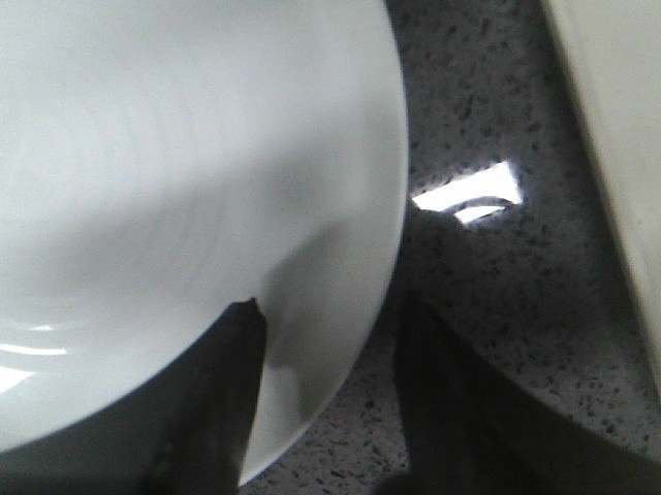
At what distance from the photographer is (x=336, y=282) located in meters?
0.118

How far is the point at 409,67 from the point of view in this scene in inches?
4.48

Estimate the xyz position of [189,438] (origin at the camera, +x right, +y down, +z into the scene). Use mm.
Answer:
(-19, 29, 68)

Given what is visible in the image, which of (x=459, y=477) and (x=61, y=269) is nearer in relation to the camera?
(x=459, y=477)

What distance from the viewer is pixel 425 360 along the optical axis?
9.8 cm

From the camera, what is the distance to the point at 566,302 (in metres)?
0.121

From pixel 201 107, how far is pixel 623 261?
0.332ft

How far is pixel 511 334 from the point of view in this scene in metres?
0.124

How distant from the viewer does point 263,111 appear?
11.5 centimetres

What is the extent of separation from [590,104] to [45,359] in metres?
0.142

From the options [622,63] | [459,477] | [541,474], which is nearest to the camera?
[541,474]

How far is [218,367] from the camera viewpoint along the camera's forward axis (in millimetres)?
84

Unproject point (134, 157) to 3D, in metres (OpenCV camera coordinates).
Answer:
(-0.046, -0.016, 0.120)

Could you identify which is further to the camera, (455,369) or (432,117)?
(432,117)

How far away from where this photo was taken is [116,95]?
0.118m

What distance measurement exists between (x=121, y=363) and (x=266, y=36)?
0.089 meters

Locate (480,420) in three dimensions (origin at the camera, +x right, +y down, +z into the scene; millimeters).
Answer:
(22, 28, 74)

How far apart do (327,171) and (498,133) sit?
3.9 cm

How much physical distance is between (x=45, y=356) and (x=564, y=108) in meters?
0.141

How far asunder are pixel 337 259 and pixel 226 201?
3.0 cm

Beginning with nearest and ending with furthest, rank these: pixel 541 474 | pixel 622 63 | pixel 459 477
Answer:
pixel 541 474, pixel 459 477, pixel 622 63

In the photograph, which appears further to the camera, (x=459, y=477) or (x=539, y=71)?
(x=539, y=71)

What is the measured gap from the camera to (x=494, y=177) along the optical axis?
11.7 centimetres
